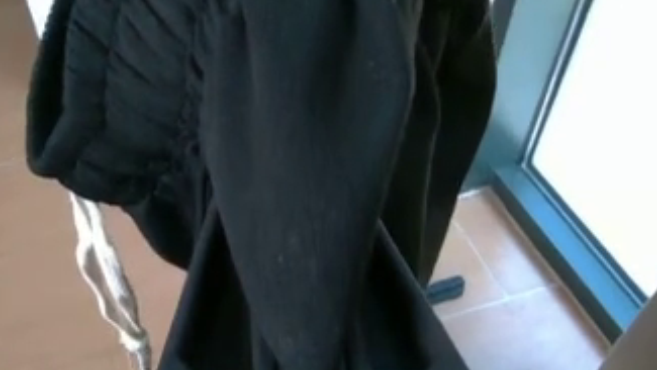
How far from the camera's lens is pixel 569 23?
141.7 cm

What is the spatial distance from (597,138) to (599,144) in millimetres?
13

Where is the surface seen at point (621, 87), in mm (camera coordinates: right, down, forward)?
(556, -185, 1344)

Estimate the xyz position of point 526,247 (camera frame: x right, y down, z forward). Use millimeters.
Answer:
(452, 149, 1590)

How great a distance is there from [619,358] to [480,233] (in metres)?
0.507

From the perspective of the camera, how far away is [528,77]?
1.493m

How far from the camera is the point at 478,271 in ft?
5.020

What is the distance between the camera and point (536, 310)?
1473 millimetres

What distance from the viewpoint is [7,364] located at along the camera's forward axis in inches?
49.59

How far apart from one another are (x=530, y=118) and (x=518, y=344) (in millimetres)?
519

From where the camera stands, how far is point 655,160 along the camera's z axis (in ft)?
4.290

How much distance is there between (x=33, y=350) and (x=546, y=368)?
1.064 m

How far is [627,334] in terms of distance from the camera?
1.126 metres

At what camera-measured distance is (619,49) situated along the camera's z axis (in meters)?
1.327

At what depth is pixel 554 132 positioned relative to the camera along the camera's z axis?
5.135 feet

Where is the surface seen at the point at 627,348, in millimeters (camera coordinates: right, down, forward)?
(485, 271, 1136)
